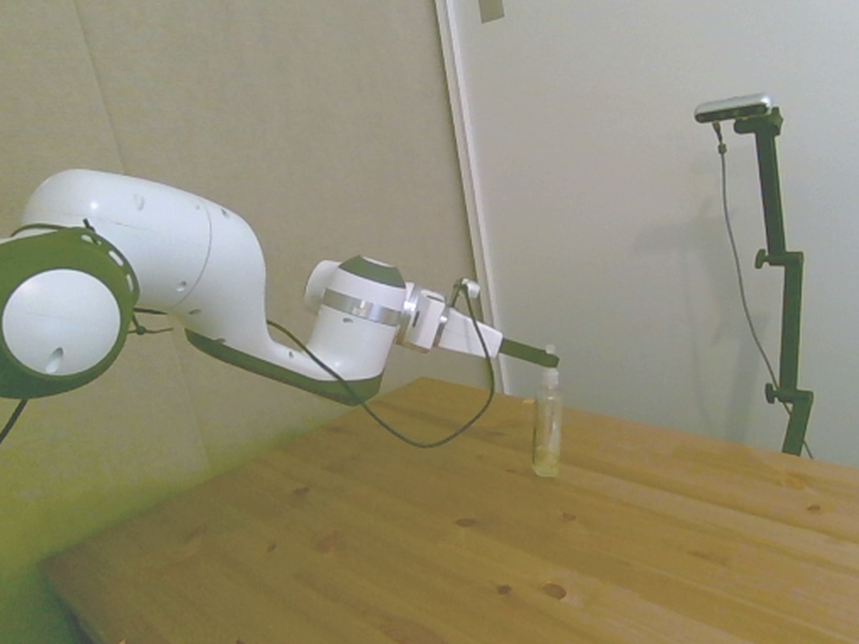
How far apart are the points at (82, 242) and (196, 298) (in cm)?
13.2
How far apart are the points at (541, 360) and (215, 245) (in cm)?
48.2
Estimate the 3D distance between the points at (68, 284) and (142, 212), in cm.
12.1
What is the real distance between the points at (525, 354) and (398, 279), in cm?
22.3
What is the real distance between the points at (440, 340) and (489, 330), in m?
0.064
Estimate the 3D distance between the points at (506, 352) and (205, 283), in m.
0.431
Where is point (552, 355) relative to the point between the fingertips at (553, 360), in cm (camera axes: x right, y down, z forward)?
-0.3, -0.8, -1.0
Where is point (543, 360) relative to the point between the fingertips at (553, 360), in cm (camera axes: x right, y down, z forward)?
-1.5, -0.1, -1.3
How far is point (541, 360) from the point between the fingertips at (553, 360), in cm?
2.2
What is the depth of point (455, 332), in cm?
83.2
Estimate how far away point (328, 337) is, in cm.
77.5
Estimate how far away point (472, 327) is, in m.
0.832
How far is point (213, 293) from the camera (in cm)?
59.4
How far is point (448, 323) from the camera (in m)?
0.836
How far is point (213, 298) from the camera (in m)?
0.597
